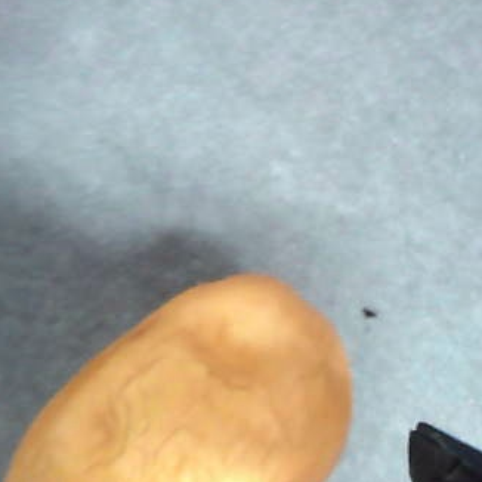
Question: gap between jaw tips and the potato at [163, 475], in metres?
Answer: roughly 0.007 metres

